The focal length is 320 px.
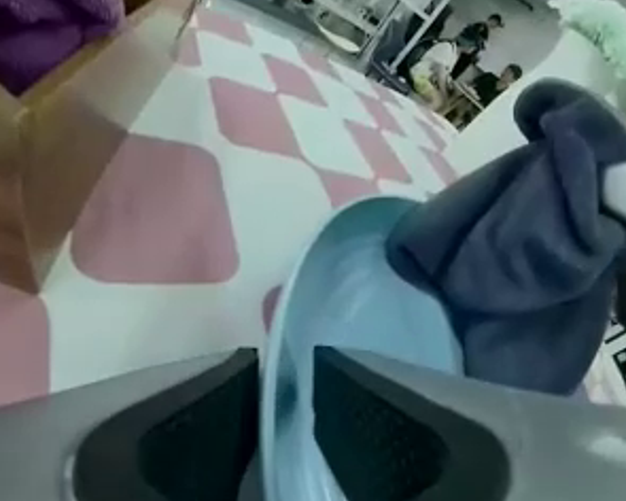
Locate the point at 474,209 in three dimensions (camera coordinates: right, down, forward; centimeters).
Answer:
(8.4, -1.9, 15.8)

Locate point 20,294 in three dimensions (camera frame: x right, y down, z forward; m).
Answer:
(-0.092, 0.018, 0.081)

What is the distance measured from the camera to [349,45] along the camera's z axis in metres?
2.104

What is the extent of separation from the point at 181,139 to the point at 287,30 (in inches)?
116.99

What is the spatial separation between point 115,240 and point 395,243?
5.32 inches

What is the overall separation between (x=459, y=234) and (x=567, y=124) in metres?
0.076

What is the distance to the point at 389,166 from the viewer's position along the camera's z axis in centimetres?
29.4

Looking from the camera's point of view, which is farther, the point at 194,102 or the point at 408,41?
the point at 408,41

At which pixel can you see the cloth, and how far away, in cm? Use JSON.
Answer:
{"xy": [520, 236], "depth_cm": 14.3}

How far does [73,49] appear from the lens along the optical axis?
2.22 inches

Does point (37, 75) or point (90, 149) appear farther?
point (90, 149)

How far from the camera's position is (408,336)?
6.32 inches

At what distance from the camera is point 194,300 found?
11.8 cm

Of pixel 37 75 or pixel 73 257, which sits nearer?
pixel 37 75

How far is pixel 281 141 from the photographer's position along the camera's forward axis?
0.214 meters

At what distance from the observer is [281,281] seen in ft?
0.486

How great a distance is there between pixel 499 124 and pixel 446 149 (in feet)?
0.276

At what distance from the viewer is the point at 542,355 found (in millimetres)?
149
